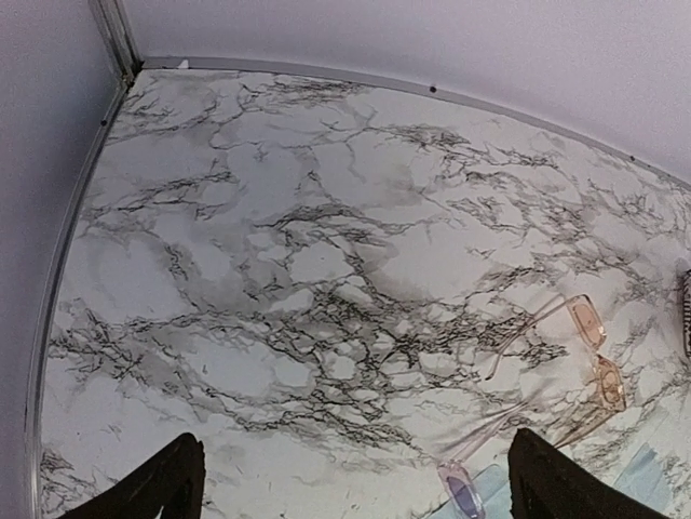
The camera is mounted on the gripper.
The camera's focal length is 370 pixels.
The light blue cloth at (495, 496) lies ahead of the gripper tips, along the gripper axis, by 0.111 m.
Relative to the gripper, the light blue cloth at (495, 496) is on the right.
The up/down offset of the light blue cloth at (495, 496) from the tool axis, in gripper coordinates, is 0.243 m down.
